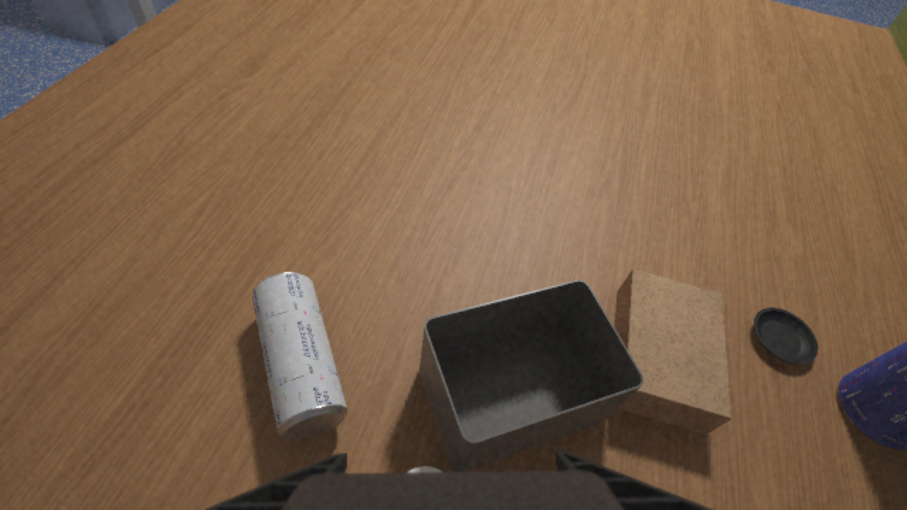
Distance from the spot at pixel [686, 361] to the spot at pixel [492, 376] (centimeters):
16.9
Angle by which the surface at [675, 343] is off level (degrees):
0
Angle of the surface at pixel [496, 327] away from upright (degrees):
0
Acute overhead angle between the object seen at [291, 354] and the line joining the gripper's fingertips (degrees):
69
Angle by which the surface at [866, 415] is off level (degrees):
90
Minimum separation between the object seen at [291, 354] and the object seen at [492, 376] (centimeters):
6.8
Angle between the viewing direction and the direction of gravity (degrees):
37
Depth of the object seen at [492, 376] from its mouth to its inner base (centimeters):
8.0
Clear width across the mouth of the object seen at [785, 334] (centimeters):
5.6
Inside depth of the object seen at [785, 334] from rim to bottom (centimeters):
0.8
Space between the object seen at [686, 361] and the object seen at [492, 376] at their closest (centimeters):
0.5
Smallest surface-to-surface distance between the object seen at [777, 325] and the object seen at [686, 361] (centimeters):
4.9
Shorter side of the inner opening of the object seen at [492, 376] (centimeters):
9.7
